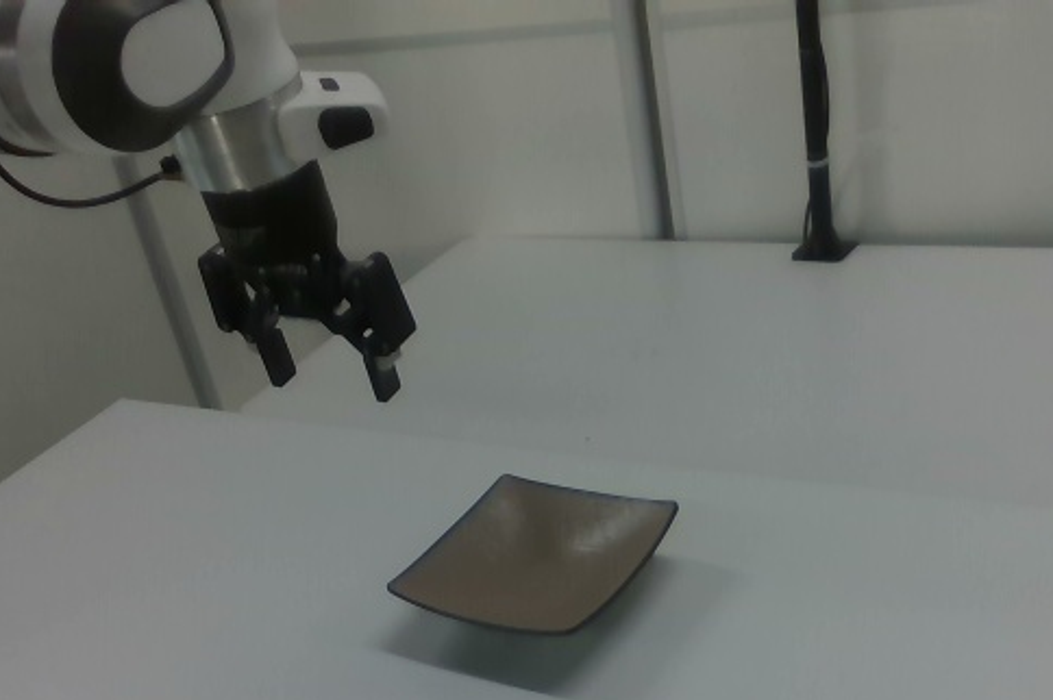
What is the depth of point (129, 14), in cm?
65.9
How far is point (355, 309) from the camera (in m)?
0.866
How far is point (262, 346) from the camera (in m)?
0.917
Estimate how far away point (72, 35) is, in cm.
64.9
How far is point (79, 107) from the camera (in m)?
0.664
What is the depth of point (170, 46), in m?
0.680
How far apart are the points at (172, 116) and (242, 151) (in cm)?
7.8
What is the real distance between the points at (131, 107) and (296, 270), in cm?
19.1
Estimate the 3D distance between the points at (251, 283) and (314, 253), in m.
0.071
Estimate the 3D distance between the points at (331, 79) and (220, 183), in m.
0.099
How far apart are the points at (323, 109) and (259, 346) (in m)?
0.195
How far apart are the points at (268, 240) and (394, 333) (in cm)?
9.9
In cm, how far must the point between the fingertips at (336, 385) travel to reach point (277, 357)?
4.8
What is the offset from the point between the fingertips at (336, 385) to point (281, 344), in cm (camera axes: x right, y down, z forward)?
-4.0, -3.0, 0.9
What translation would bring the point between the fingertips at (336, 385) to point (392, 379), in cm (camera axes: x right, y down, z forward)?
4.4, 0.0, -3.8
